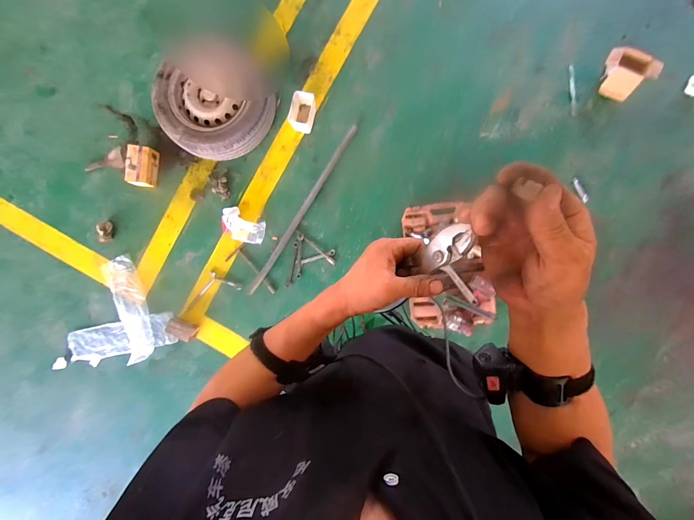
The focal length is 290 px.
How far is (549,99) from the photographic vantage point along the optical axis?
1.349 metres

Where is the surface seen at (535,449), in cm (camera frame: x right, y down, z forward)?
(20.9, 21.1, 32.3)

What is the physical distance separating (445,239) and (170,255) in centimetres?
147.8

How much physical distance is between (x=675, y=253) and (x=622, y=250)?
23.2cm

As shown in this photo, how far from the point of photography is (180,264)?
1.416 meters

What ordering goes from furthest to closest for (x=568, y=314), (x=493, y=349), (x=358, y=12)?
1. (x=358, y=12)
2. (x=493, y=349)
3. (x=568, y=314)

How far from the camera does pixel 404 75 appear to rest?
1.387m

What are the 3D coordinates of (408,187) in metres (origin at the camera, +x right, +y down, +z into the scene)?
(0.302, -0.354, 1.424)

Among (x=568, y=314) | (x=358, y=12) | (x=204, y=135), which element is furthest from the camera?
(x=358, y=12)

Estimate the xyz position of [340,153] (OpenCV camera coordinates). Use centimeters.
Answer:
(-3.4, -51.9, 142.7)

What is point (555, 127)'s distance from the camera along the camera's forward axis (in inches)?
54.12

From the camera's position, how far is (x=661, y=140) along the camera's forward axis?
53.29 inches

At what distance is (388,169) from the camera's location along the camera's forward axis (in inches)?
55.15

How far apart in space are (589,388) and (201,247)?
1501mm

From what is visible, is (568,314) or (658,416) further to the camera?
(658,416)

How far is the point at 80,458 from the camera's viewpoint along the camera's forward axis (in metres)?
1.427

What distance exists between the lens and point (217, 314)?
1410 millimetres

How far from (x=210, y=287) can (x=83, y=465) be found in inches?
42.43

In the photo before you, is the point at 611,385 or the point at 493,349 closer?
the point at 493,349

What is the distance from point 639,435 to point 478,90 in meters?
1.719

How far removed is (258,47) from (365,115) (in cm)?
61.0

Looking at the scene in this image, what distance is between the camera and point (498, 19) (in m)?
1.386

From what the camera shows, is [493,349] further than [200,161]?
No
